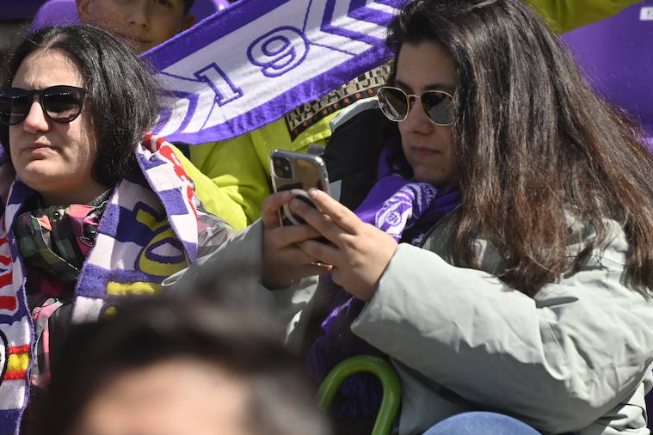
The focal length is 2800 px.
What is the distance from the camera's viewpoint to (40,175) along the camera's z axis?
455 cm

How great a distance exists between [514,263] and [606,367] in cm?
26

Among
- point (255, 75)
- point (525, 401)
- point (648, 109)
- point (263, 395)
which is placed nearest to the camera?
point (263, 395)

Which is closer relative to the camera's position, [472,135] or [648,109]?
[472,135]

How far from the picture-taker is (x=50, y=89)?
4557 millimetres

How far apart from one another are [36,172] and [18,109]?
0.12 metres

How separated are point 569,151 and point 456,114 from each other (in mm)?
166

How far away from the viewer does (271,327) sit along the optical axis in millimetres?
1514

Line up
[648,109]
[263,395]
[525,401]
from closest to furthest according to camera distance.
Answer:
[263,395], [525,401], [648,109]

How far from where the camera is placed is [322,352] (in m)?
3.90

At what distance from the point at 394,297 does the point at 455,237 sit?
33 cm

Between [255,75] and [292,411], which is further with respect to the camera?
[255,75]

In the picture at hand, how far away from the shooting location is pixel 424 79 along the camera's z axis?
3.98 m

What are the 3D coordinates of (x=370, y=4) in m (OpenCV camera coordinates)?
(0.08, -0.40, 5.25)

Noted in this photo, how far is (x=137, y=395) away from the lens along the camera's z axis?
146 cm

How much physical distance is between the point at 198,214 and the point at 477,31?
0.73 metres

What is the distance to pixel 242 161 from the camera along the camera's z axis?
5150mm

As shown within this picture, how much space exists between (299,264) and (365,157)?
0.63 meters

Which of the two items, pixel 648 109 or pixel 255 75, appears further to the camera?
pixel 648 109

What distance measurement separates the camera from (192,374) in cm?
146

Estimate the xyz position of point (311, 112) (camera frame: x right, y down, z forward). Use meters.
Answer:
(-0.03, -0.19, 5.16)

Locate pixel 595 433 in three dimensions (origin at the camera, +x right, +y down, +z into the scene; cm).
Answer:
(35, 28, 367)

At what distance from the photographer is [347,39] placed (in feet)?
17.1
